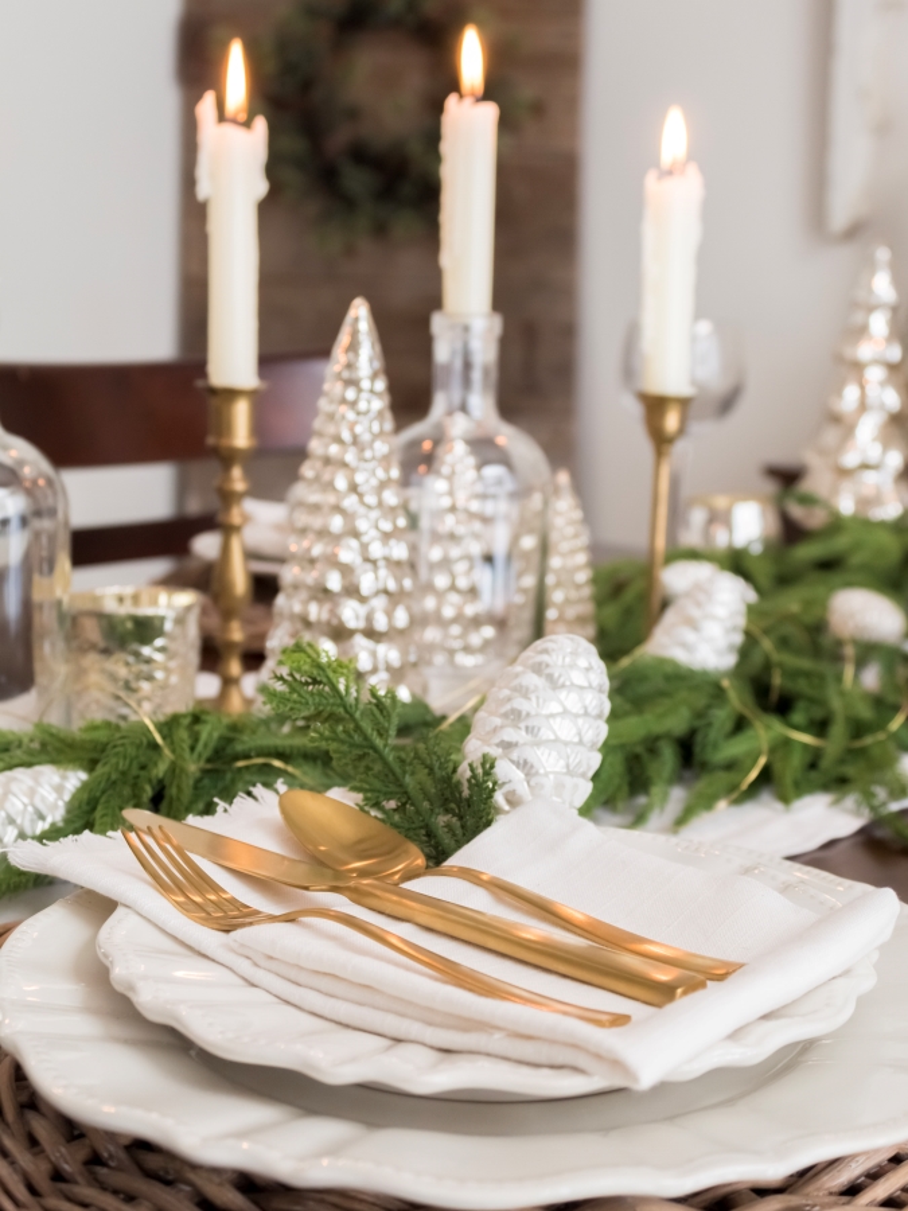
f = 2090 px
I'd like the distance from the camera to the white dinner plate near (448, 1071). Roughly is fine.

53 cm

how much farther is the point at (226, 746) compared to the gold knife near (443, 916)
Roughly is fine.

21 cm

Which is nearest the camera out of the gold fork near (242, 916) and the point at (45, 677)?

the gold fork near (242, 916)

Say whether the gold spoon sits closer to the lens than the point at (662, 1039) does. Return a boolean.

false

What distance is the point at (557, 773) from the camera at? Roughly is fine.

73 cm

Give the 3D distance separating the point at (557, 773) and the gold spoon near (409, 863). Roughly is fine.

8 cm

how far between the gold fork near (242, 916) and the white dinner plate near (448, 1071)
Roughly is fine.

11 cm

